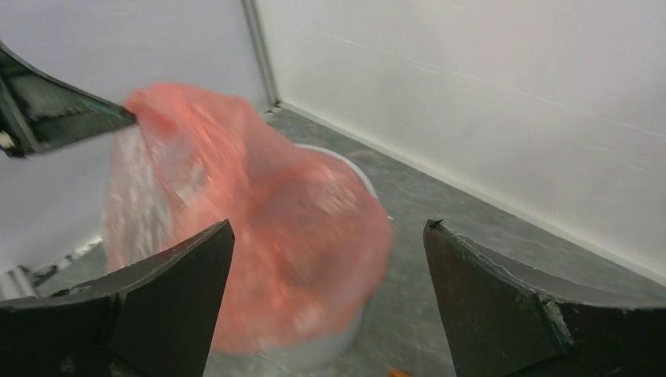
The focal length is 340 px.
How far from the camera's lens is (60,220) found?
72.4cm

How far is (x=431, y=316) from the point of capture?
560 millimetres

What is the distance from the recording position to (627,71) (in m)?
0.44

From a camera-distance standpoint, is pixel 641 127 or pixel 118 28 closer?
pixel 641 127

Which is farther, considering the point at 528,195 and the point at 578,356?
the point at 528,195

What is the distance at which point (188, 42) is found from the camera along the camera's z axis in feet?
2.50

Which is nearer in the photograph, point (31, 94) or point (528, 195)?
point (31, 94)

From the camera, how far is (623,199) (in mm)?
545

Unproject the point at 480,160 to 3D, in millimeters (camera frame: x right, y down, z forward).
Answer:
(301, -59, 683)

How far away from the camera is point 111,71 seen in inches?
26.41

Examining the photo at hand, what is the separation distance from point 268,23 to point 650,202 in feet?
2.78

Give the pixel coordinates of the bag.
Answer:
(268, 236)

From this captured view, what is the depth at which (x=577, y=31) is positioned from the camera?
450 mm

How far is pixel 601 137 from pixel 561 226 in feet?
0.67

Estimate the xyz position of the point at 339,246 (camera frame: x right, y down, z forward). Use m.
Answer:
(0.007, 0.046, 0.276)

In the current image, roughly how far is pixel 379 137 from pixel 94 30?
2.030 ft

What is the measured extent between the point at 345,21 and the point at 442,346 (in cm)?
62.5

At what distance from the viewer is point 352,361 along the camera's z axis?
526 mm
